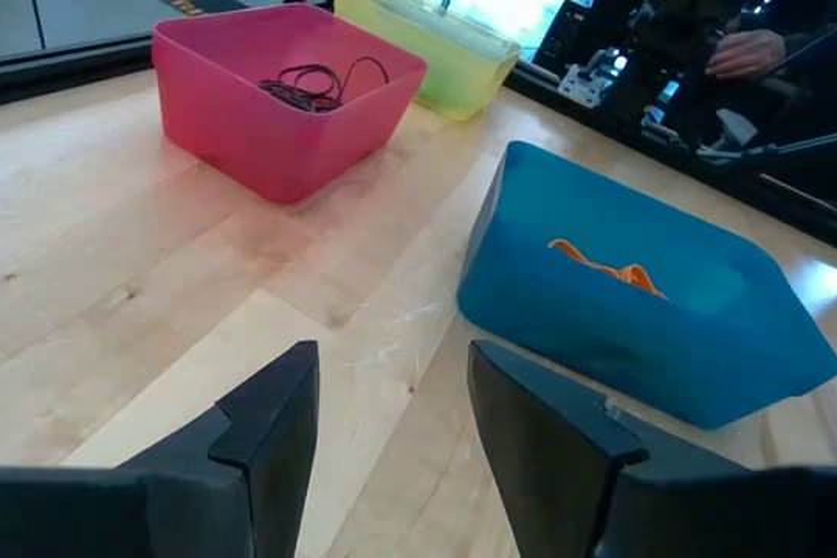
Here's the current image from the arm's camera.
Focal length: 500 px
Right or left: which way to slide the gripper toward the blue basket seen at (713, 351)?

For the blue basket seen at (713, 351), it's right.

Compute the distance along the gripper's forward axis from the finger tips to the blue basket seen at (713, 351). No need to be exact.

About 12 cm, forward only.

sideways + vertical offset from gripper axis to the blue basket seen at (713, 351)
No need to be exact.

Shift 17 cm to the right and 6 cm down.

